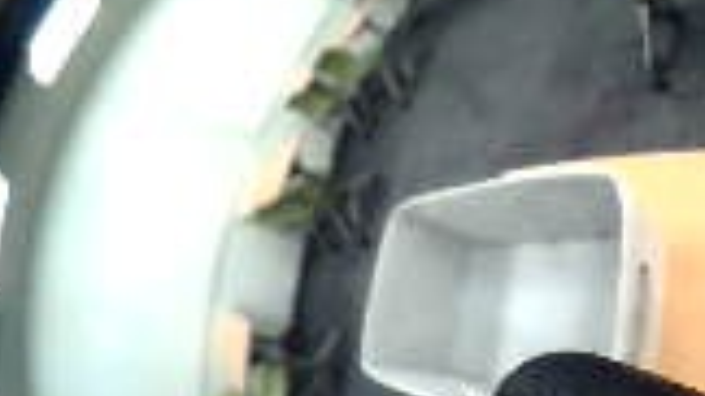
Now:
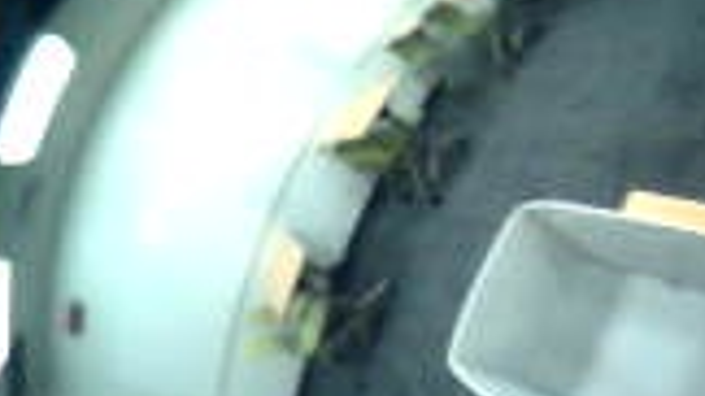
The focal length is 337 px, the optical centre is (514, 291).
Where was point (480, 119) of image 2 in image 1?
[389, 153]
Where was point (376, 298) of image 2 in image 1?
[329, 352]
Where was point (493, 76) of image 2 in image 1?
[393, 109]
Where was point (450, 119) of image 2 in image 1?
[361, 161]
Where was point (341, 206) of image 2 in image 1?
[277, 272]
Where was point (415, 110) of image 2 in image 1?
[325, 161]
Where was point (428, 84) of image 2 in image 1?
[333, 133]
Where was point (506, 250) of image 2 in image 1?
[392, 254]
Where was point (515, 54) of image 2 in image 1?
[410, 83]
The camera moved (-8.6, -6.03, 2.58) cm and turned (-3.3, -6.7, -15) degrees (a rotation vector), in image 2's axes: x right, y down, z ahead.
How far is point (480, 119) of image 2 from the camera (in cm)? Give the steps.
In image 1: (389, 153)
Lens distortion: too large to triangulate
Estimated depth ≈ 209.1 cm
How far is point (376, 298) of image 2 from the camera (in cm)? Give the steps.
In image 1: (329, 352)
Lens distortion: too large to triangulate
Estimated depth ≈ 211.1 cm
